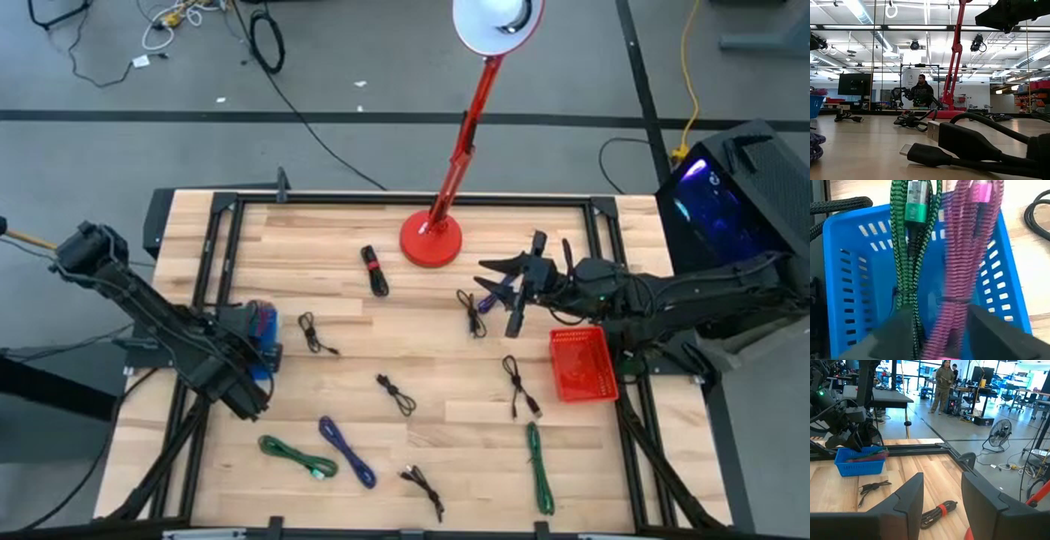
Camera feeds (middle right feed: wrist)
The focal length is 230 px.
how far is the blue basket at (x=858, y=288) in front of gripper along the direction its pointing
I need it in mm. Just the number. 70
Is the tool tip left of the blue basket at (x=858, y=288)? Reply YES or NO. NO.
